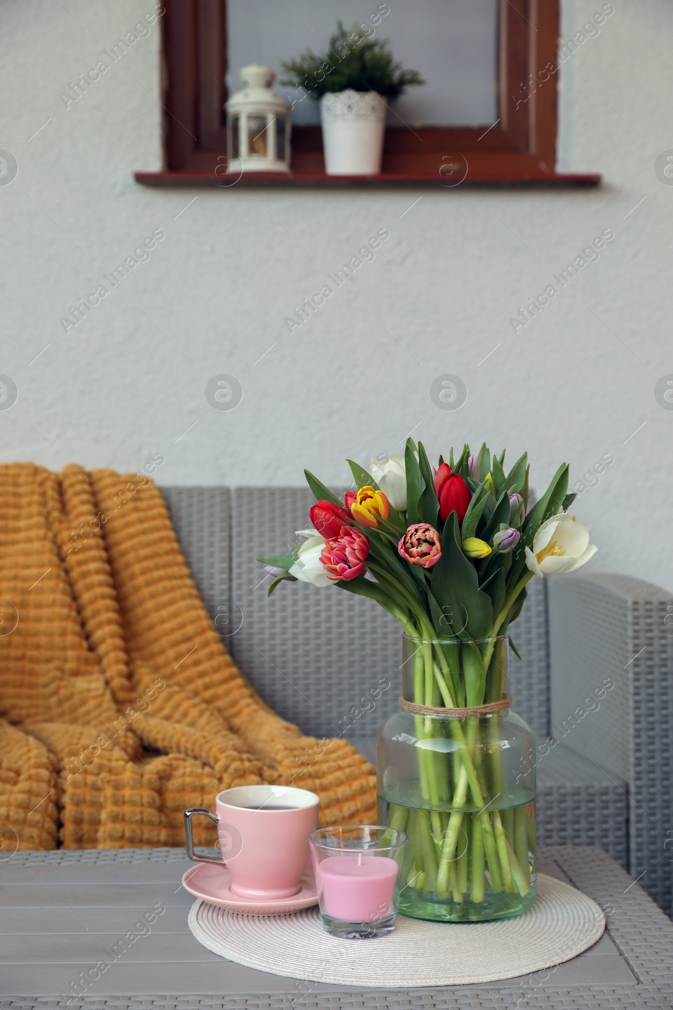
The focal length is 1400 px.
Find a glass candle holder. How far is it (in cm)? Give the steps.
Position in the image: (358, 878)
Opposite edges: (357, 824), (359, 938)
Apparent span = √((359 - 357)² + (938 - 824)²) = 114 px
Real span ≈ 10.3 cm
Depth = focal length × real span / apparent span = 1400 × 10.3 / 114 = 126.5 cm
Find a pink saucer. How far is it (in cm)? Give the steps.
Position in the image: (234, 902)
Opposite edges: (183, 882), (316, 904)
Apparent span = √((316 - 183)² + (904 - 882)²) = 135 px
Real span ≈ 13.0 cm
Depth = focal length × real span / apparent span = 1400 × 13.0 / 135 = 134.8 cm
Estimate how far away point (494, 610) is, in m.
1.317
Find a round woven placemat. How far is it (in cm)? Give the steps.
Position in the image: (406, 943)
Opposite edges: (207, 947), (600, 934)
Apparent span = √((600 - 207)² + (947 - 934)²) = 393 px
Real span ≈ 35.5 cm
Depth = focal length × real span / apparent span = 1400 × 35.5 / 393 = 126.5 cm
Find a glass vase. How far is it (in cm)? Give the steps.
Position in the image: (459, 787)
Opposite edges: (445, 639), (471, 920)
Apparent span = √((471 - 445)² + (920 - 639)²) = 282 px
Real span ≈ 26.3 cm
Depth = focal length × real span / apparent span = 1400 × 26.3 / 282 = 130.6 cm
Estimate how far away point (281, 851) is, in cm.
132.9
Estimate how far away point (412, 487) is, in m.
1.311
